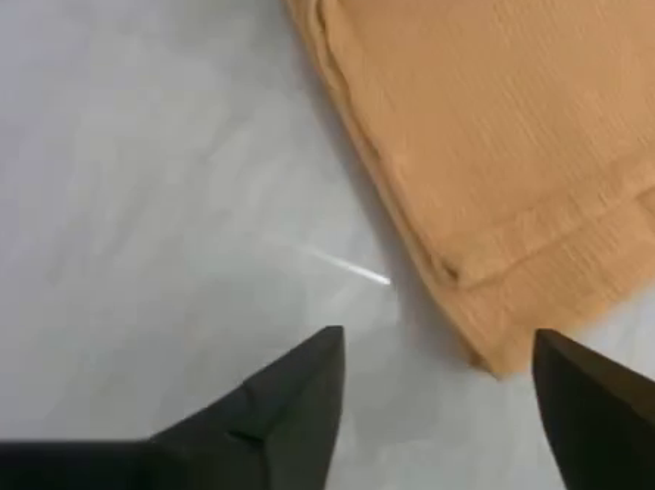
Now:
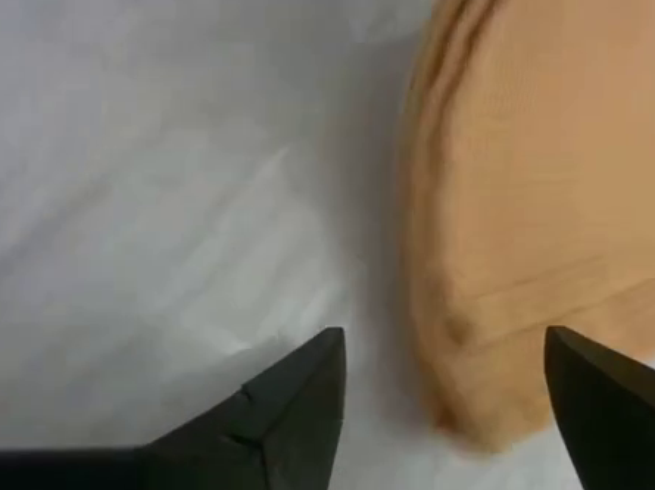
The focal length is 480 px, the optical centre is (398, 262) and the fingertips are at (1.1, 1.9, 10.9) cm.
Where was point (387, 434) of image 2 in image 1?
[418, 363]
